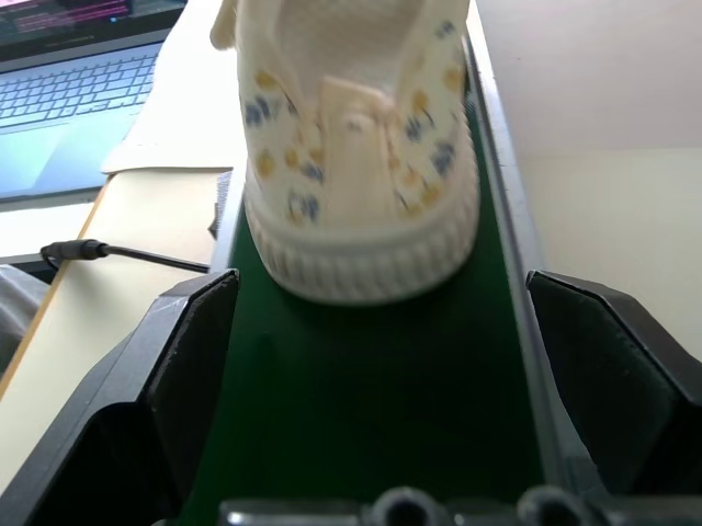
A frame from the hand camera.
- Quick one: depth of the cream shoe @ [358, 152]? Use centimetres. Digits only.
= 10.5
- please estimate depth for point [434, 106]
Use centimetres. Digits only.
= 10.6
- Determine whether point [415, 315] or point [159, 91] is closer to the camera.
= point [415, 315]
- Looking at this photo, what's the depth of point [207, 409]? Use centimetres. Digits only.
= 7.7
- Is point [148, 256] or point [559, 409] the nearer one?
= point [559, 409]
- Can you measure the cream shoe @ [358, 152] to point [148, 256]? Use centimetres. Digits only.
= 15.4
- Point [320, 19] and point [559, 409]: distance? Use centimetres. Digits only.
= 10.9
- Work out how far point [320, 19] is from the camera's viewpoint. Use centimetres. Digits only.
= 10.9
